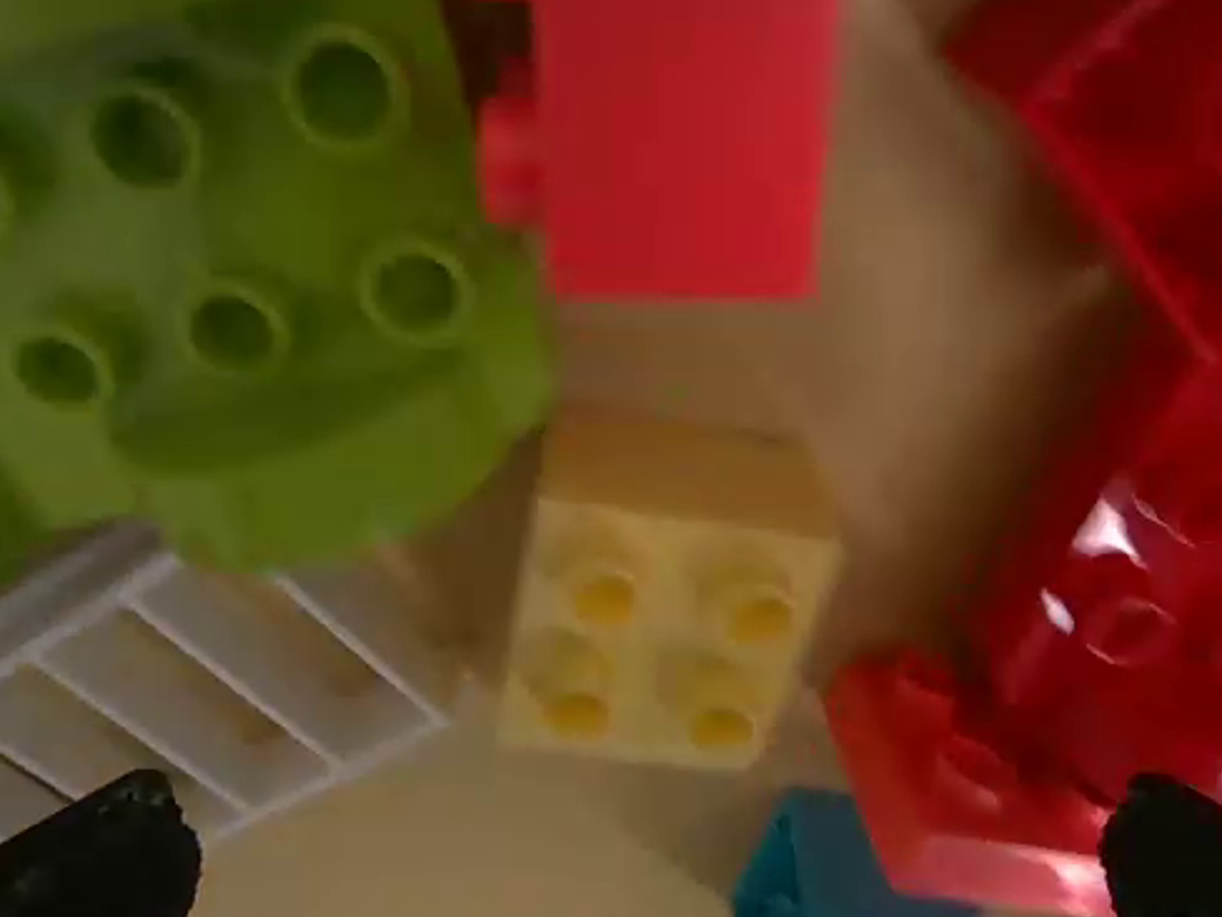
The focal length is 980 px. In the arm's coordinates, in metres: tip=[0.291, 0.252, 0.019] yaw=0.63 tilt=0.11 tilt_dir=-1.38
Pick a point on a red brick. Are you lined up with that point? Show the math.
Red brick: pixel (682, 88)
Where the gripper would land: (649, 696)
Error right in the image ≈ 0.003 m
Error up in the image ≈ 0.066 m
Image right, in the arm's axes = (cos(yaw), sin(yaw)) = (cos(0.63), sin(0.63)) = (0.808, 0.589)
Image up, in the arm's axes = (-sin(yaw), cos(yaw)) = (-0.589, 0.808)
Move = error right * image right + error up * image up = 0.003 * (0.808, 0.589) + 0.066 * (-0.589, 0.808) = (-0.036, 0.055) m
New position = tip + move = (0.291, 0.252) + (-0.036, 0.055) = (0.255, 0.307) m
Distance to move = sqrt((-0.036)^2 + 0.055^2) = 0.066 m
Lined up (within 0.02 m)? 0.066 >= 0.02, so no
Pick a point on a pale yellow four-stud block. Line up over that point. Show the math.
Pale yellow four-stud block: pixel (672, 587)
Where the gripper would land: (649, 696)
Error right in the image ≈ 0.003 m
Error up in the image ≈ 0.014 m
Image right, in the arm's axes = (cos(yaw), sin(yaw)) = (cos(0.63), sin(0.63)) = (0.808, 0.589)
Image up, in the arm's axes = (-sin(yaw), cos(yaw)) = (-0.589, 0.808)
Move = error right * image right + error up * image up = 0.003 * (0.808, 0.589) + 0.014 * (-0.589, 0.808) = (-0.006, 0.013) m
New position = tip + move = (0.291, 0.252) + (-0.006, 0.013) = (0.285, 0.265) m
Distance to move = sqrt((-0.006)^2 + 0.013^2) = 0.014 m
Lined up before the move (within 0.02 m)? 0.014 < 0.02, so yes
